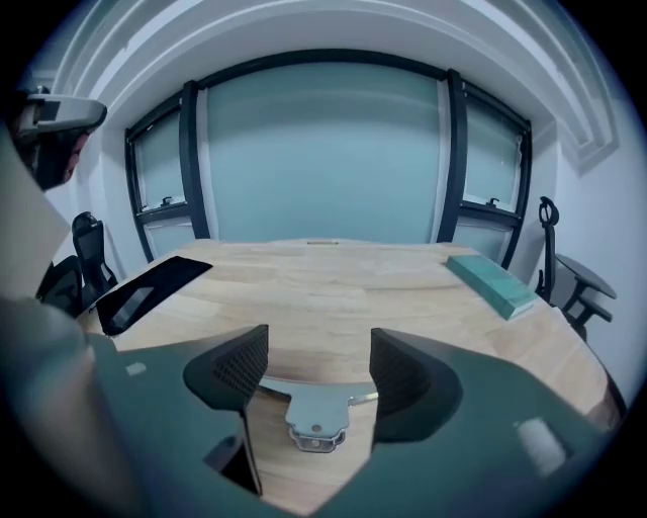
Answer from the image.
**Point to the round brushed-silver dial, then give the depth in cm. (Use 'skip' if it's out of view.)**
skip

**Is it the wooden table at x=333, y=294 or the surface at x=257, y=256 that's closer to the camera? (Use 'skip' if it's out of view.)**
the wooden table at x=333, y=294

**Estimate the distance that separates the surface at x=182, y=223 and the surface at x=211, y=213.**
33.1 centimetres

